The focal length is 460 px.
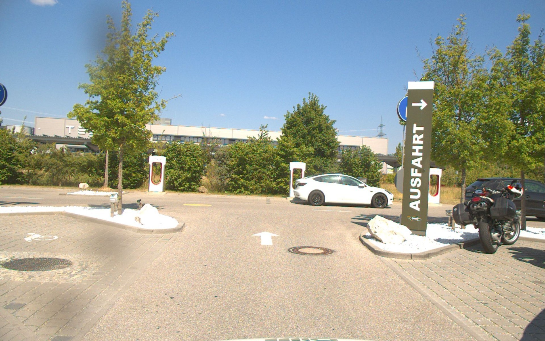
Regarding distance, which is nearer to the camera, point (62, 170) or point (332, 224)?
point (332, 224)

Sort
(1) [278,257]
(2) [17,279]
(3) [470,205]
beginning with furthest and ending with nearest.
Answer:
1. (3) [470,205]
2. (1) [278,257]
3. (2) [17,279]

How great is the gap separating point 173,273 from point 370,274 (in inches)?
107

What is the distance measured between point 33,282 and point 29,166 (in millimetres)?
22248

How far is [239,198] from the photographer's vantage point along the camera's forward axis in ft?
73.2

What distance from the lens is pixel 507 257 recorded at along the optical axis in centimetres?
776

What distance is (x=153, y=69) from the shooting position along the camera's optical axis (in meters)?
11.0

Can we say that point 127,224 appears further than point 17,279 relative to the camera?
Yes

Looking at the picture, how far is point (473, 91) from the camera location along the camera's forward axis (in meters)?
10.4

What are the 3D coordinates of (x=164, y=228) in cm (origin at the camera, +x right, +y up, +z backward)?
(-234, -120, -956)

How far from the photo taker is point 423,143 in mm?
9350

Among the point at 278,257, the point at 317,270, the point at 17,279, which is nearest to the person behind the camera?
the point at 17,279

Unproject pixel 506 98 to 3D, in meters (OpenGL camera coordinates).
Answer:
(5.11, 1.46, -10.20)

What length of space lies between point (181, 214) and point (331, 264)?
6.32 meters

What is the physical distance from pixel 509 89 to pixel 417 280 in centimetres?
618

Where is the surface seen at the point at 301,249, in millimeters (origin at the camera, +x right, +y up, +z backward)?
(438, -1365, -8093)

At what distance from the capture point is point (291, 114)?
29086 mm

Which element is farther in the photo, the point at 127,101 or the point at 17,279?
the point at 127,101

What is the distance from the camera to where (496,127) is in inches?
420

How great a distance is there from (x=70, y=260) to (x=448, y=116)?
27.6 ft

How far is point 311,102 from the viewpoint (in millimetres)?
28787

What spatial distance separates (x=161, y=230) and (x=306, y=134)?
19.4 metres

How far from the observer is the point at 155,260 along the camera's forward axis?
6.98 meters
